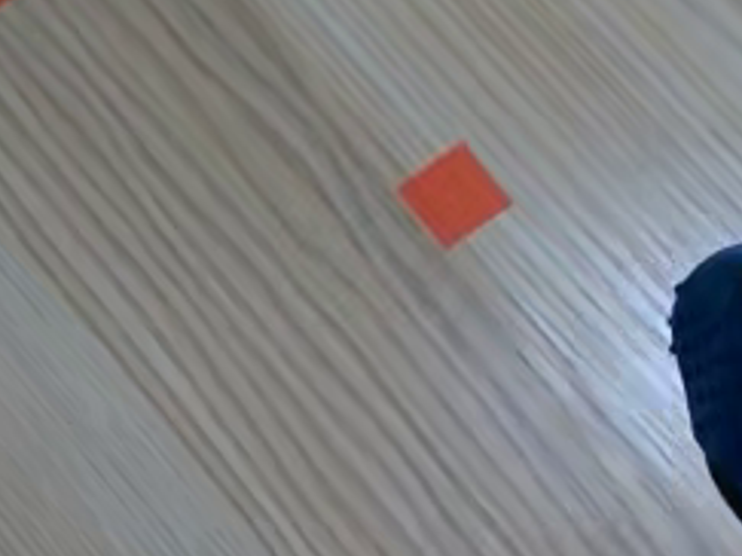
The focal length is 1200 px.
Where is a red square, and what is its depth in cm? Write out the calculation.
Position in the image: (453, 193)
Edges: (423, 221), (488, 170)
Apparent size = sqrt((488 - 423)^2 + (221 - 170)^2) = 83 px
Physical size: about 2.0 cm
Depth = focal length * physical size / apparent size = 1200 * 2.0 / 83 = 28.9 cm
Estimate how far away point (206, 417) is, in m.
0.269
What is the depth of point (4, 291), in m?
0.275
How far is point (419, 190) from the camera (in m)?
0.282
